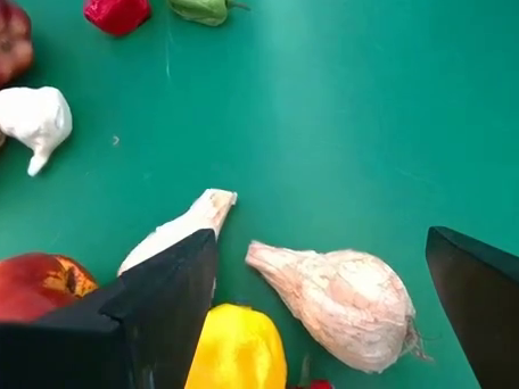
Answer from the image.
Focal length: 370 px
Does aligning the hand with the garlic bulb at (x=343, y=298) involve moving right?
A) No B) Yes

B) Yes

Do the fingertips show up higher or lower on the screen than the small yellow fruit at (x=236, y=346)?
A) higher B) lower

A) higher

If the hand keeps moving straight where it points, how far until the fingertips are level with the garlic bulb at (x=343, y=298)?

14 mm.

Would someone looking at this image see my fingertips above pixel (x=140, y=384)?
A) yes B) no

A) yes

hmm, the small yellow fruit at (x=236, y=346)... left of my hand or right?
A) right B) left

B) left

